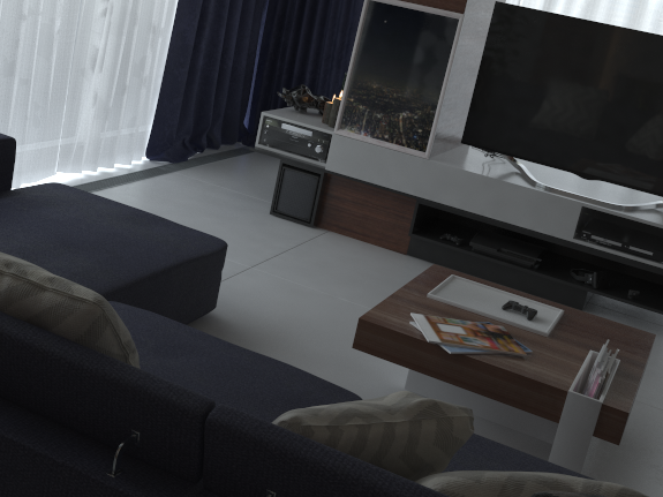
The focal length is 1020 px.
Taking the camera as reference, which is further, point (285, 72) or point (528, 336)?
point (285, 72)

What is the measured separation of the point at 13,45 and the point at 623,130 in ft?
9.17

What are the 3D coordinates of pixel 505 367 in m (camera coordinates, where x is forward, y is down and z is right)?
(3.00, 0.34, 0.50)

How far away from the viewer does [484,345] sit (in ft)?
10.1

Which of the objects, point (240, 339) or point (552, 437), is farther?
point (240, 339)

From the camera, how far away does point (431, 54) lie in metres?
4.85

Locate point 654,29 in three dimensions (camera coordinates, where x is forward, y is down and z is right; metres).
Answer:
(5.89, -1.25, 1.83)

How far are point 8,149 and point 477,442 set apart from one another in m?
2.08

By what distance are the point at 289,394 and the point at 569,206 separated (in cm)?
251

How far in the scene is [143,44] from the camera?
17.8ft

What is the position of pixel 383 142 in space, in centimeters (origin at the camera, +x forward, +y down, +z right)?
(499, -52, 25)

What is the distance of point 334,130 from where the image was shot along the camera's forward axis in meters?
5.07

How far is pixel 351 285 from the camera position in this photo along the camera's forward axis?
14.7ft

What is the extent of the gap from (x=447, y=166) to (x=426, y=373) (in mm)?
1991

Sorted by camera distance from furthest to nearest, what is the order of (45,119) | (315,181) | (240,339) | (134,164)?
(134,164) > (315,181) > (45,119) > (240,339)

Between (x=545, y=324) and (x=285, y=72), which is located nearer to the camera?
(x=545, y=324)

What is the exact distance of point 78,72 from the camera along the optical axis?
4.97 metres

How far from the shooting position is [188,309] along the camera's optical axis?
354cm

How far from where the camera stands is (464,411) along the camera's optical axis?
1.91 metres

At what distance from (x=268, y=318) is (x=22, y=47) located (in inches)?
67.6

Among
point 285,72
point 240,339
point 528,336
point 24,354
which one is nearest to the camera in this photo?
point 24,354

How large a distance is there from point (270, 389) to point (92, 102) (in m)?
2.98

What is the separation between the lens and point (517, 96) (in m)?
4.91
